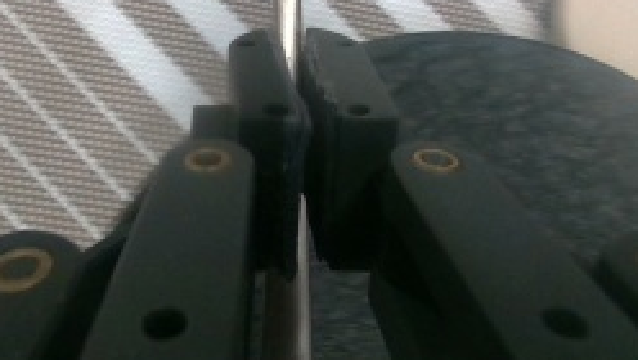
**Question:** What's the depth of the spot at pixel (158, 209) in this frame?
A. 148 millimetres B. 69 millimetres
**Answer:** B

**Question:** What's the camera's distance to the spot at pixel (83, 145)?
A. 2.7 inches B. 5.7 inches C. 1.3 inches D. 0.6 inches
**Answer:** B

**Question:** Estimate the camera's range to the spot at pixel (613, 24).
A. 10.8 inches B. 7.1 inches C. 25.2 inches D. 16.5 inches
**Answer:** B

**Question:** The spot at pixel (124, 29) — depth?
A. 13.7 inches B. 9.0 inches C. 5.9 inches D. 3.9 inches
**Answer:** C

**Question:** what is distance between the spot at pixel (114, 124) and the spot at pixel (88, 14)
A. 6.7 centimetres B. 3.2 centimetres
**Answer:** B

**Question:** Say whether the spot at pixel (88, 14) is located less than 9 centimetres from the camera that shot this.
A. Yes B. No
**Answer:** B

